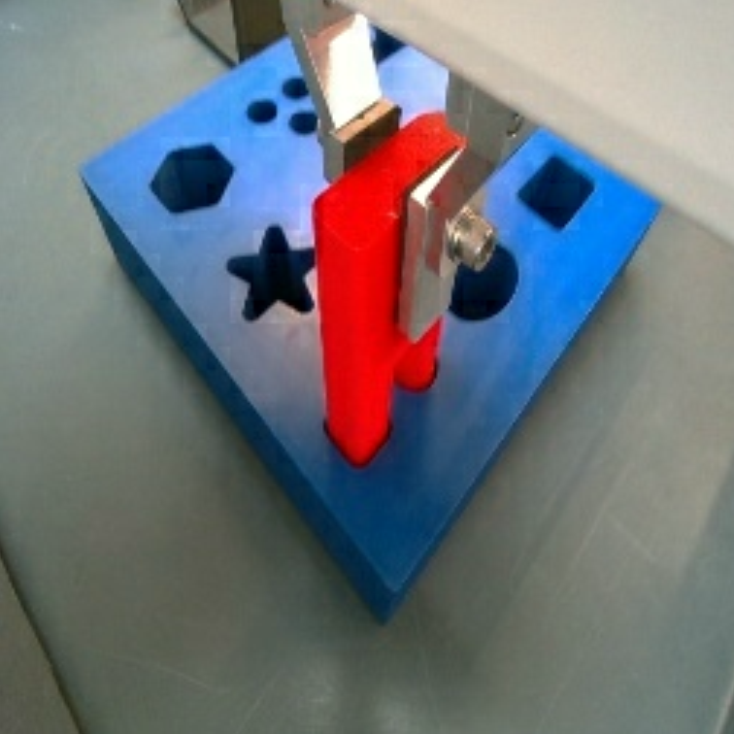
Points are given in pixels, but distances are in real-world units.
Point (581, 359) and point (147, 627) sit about 247 millimeters from each other.
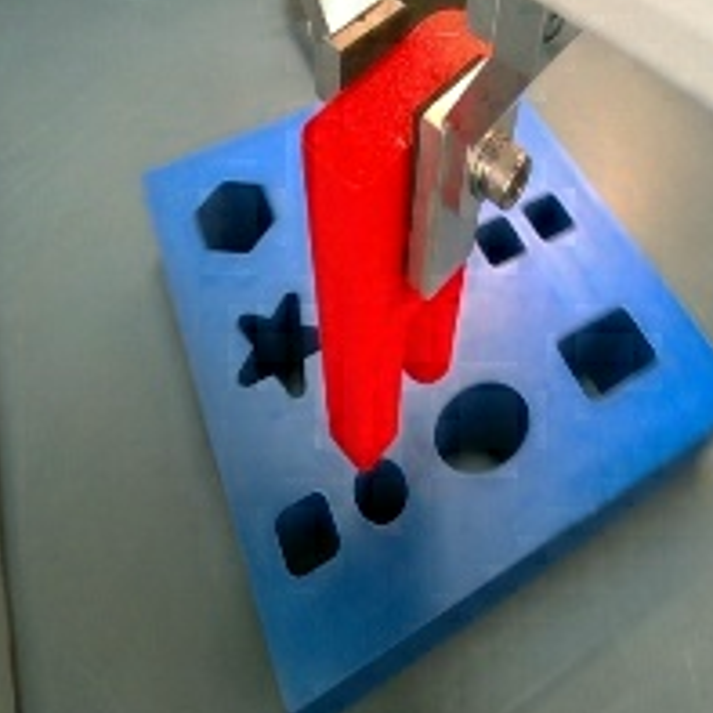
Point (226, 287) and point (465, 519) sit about 142 millimeters from each other.
